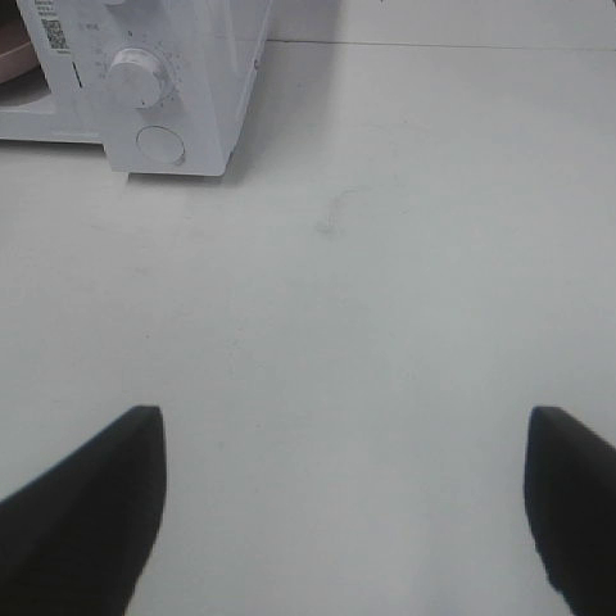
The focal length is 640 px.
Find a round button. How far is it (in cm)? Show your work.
Pixel: (161, 144)
Opposite edges: (137, 145), (182, 145)
Apparent size = 182 − 137 = 45 px
Real size ≈ 3.5 cm
Distance from the camera = focal length × real size ÷ apparent size = 640 × 3.5 ÷ 45 = 49.8 cm
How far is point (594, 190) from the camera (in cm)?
53.7
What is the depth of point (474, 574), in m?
0.33
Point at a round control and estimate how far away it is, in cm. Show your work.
Pixel: (137, 73)
Opposite edges: (117, 99), (157, 58)
Apparent size = √((157 − 117)² + (99 − 58)²) = 57 px
Real size ≈ 4.1 cm
Distance from the camera = focal length × real size ÷ apparent size = 640 × 4.1 ÷ 57 = 46.0 cm
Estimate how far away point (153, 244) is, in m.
0.49
